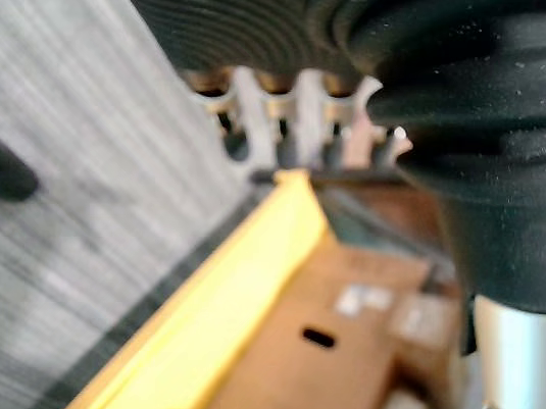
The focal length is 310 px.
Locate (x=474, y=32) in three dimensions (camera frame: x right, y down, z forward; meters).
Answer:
(0.034, -0.029, 0.053)

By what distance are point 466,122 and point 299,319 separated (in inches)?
22.25

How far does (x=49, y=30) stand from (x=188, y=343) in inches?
21.61

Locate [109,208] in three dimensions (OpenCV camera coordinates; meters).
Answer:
(-0.308, 0.010, 0.614)

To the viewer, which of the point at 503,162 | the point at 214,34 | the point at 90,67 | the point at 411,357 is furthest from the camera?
the point at 90,67

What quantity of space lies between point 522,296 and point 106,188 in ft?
2.156

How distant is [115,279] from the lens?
62.6 cm

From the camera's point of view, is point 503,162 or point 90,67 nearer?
point 503,162

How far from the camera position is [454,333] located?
394 mm

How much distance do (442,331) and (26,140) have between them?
2.273ft

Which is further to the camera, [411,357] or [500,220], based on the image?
[411,357]

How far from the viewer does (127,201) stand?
0.635 meters

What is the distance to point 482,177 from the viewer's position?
0.061m

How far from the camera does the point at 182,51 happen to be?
97 millimetres

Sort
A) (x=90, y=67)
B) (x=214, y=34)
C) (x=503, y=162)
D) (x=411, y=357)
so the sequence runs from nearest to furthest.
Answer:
1. (x=503, y=162)
2. (x=214, y=34)
3. (x=411, y=357)
4. (x=90, y=67)

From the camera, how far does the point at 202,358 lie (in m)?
0.522

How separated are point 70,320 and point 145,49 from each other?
20.81 inches

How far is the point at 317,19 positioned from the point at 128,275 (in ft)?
2.204

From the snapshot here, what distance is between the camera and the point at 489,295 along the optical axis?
0.074 meters

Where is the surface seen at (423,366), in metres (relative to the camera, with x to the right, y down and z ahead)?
(0.212, 0.230, 0.409)

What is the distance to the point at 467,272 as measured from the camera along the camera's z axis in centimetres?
7.7

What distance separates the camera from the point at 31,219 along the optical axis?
53.4 centimetres

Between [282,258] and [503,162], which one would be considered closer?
[503,162]
